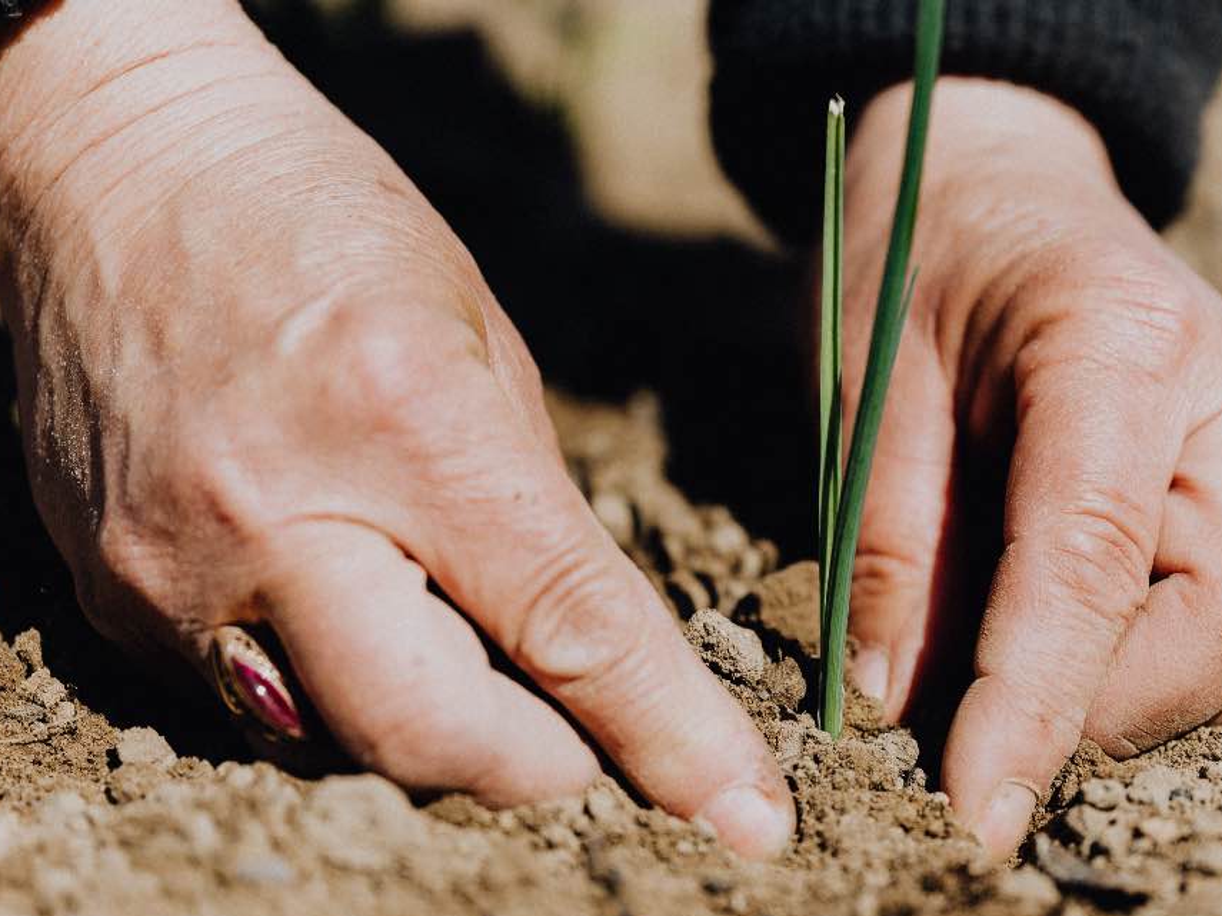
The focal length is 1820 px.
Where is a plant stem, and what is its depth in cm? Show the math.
Pixel: (831, 336)
Opposite edges: (823, 636), (838, 97)
Size in pixels = sqrt((838 - 823)^2 + (636 - 97)^2) = 539 px
Physical size: about 7.8 cm
Distance from the camera = focal length * physical size / size in pixels = 1820 * 7.8 / 539 = 26.3 cm
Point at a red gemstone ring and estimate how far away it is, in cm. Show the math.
Pixel: (252, 683)
Opposite edges: (215, 632), (295, 740)
Size in pixels = sqrt((295 - 215)^2 + (740 - 632)^2) = 134 px
Physical size: about 1.9 cm
Distance from the camera = focal length * physical size / size in pixels = 1820 * 1.9 / 134 = 25.8 cm
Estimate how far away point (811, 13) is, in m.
0.39
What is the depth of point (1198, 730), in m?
0.30
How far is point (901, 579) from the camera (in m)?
0.32
